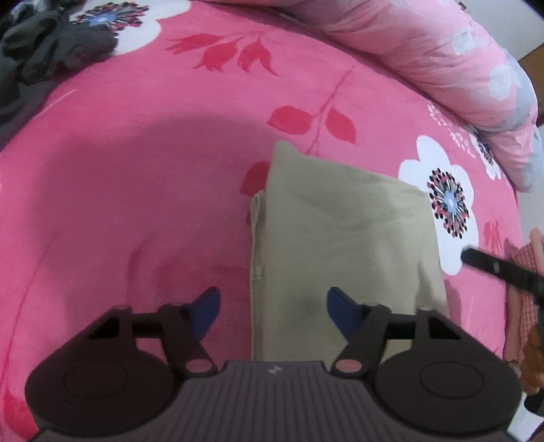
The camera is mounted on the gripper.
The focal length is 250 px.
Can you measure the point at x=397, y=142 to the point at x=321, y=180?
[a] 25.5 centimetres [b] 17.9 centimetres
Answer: b
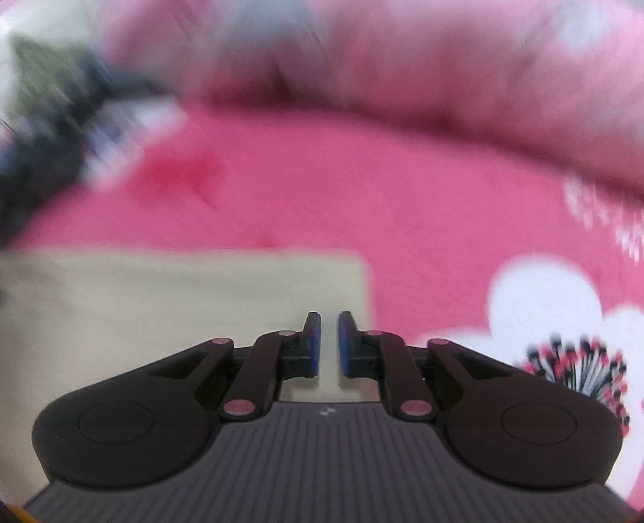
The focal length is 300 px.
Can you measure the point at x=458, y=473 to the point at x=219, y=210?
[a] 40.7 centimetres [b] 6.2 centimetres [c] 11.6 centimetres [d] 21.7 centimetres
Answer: d
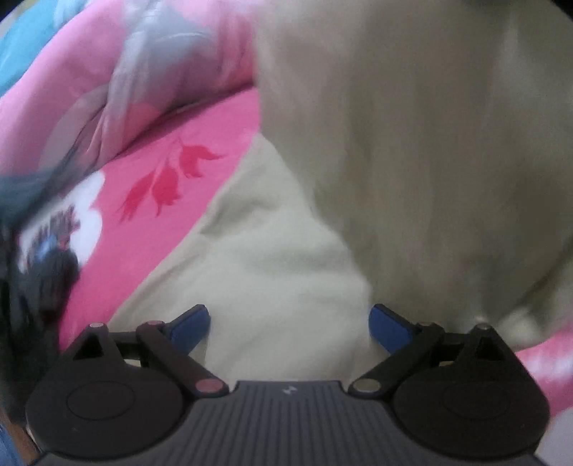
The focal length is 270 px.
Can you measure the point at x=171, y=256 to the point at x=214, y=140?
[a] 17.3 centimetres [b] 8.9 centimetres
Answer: a
